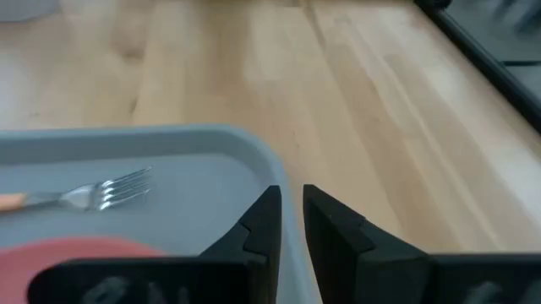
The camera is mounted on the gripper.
### Range to the handle near (x=15, y=203) in millimetres? Use a full sentence.
The distance between the lens and the handle near (x=15, y=203) is 208 millimetres.

### Should the hand be moved left or right to match up with the handle near (x=15, y=203)? Use a full sentence.
From the hand's current position, the handle near (x=15, y=203) is to the left.

### Determine if the end effector, advanced 48 millimetres along its pointing direction, would still be short of the fork near (x=95, y=197).
Yes.

### What left-right shift would put the TCP in line with the fork near (x=95, y=197) in millimetres? Use a full sentence.
The lateral offset of the fork near (x=95, y=197) from the gripper fingertips is 155 millimetres left.

